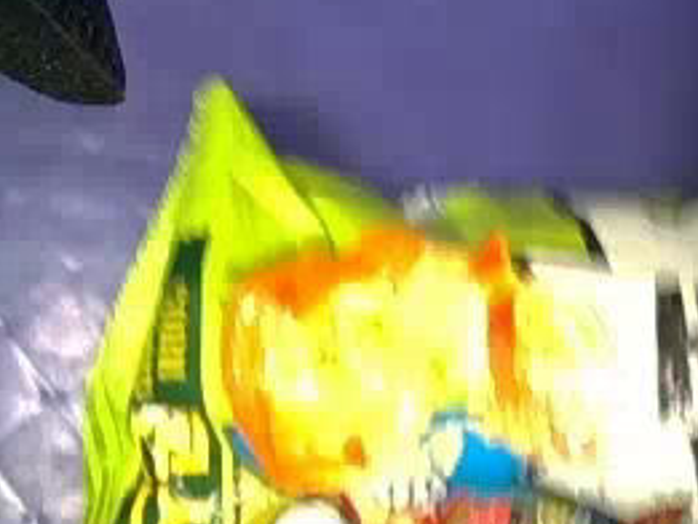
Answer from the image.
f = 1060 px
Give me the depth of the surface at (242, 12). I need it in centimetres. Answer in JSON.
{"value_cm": 33.1}
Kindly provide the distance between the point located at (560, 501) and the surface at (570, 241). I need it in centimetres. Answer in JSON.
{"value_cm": 6.3}
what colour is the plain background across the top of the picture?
it's a bluish purple.
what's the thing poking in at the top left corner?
a dark, rounded tip of something
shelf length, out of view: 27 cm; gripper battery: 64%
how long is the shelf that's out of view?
the shelf is 27 cm long.
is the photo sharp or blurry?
pretty blurry
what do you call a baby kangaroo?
a joey
